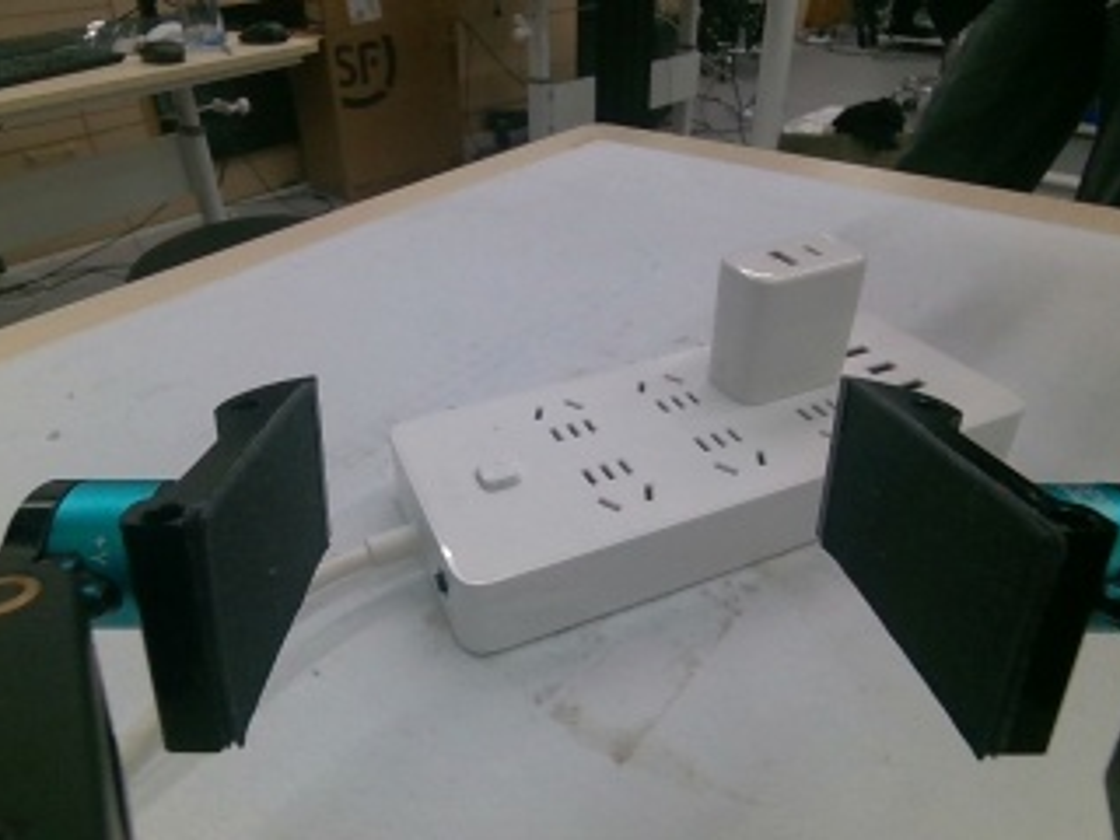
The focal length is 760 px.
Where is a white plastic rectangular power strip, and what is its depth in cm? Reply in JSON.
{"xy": [596, 488], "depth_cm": 23.9}
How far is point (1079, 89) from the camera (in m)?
1.237
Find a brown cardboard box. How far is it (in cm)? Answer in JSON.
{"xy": [376, 85], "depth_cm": 254.8}
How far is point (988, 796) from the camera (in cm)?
18.4
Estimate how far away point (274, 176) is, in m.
2.700
